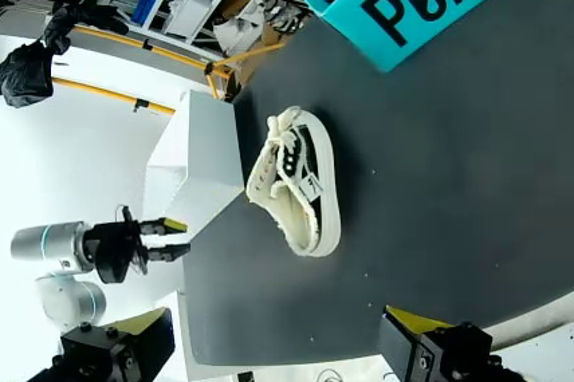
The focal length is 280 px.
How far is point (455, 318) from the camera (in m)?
0.26
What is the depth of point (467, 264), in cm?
26.4
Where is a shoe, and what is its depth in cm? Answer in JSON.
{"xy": [297, 182], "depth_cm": 38.8}
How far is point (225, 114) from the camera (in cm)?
71.9
